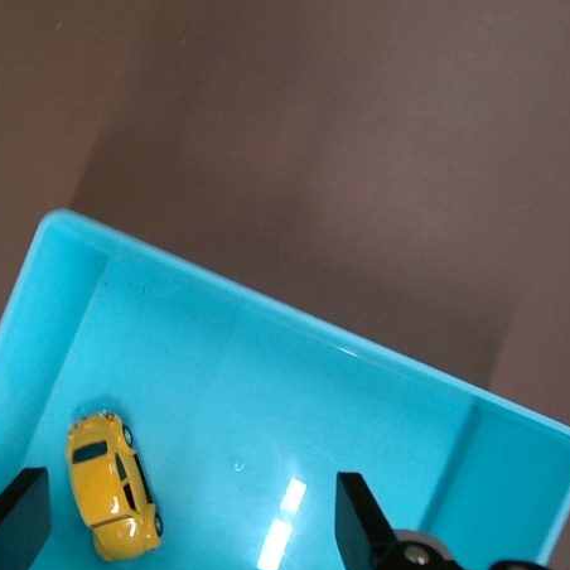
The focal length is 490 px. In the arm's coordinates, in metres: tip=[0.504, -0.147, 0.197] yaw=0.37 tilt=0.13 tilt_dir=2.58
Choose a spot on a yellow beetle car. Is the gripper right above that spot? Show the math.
Yellow beetle car: at (109, 484)
Spot straight below the gripper: (232, 382)
Gap right in the picture ≈ -0.082 m
Gap up in the picture ≈ -0.065 m
Picture right, in the arm's axes = (cos(yaw), sin(yaw)) = (cos(0.37), sin(0.37)) = (0.932, 0.362)
Picture up, in the arm's axes = (-sin(yaw), cos(yaw)) = (-0.362, 0.932)
Move = gap right * picture right + gap up * picture up = -0.082 * (0.932, 0.362) + (-0.065) * (-0.362, 0.932) = (-0.053, -0.090) m
New position = tip + move = (0.504, -0.147) + (-0.053, -0.090) = (0.451, -0.237) m
Distance to move = sqrt((-0.053)^2 + (-0.090)^2) = 0.104 m
Lined up (within 0.02 m)? 0.104 >= 0.02, so no
